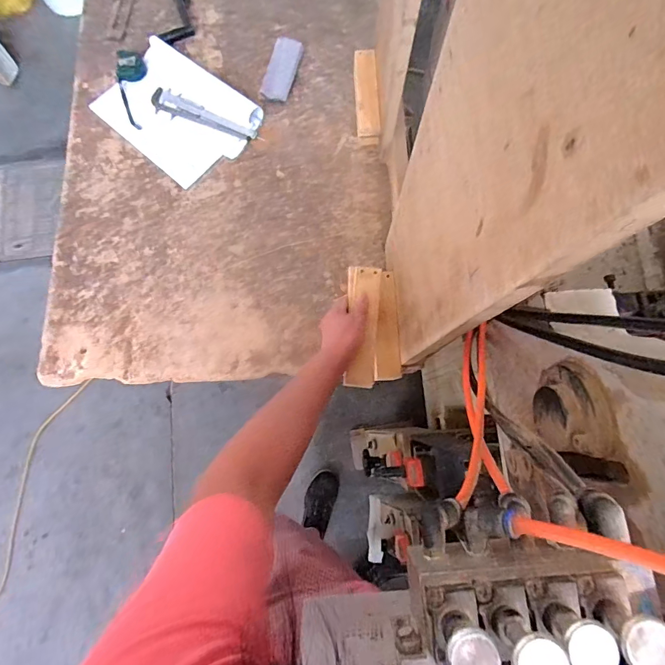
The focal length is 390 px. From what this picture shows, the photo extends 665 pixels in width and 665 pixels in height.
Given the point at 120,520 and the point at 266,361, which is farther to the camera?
the point at 120,520

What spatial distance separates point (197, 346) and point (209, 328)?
4.1cm

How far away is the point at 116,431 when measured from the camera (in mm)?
1359

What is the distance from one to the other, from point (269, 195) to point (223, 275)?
0.190 meters

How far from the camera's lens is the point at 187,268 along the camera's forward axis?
780mm

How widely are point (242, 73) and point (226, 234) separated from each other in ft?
1.253

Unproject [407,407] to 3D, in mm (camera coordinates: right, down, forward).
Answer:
(247, 247, 1297)

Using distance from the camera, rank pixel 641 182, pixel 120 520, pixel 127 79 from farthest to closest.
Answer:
pixel 120 520 > pixel 127 79 > pixel 641 182

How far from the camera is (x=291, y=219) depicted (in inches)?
31.10

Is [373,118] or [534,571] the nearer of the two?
[534,571]

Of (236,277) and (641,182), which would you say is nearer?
(641,182)

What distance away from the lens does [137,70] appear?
0.842m

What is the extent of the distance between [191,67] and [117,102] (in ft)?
0.582

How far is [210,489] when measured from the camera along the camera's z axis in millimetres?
345

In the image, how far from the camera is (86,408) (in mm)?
1388

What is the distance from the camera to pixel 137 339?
744mm

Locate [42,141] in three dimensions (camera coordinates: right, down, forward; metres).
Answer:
(-1.231, -0.813, 1.662)

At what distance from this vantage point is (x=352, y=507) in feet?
4.060

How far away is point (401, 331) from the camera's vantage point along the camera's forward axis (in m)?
0.659

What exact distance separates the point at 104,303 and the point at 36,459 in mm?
938

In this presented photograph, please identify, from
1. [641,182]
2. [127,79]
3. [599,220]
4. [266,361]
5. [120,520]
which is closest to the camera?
[641,182]

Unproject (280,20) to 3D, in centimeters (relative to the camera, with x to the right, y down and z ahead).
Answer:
(-11.7, -69.6, 87.2)

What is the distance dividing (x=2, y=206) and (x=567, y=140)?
209.8cm
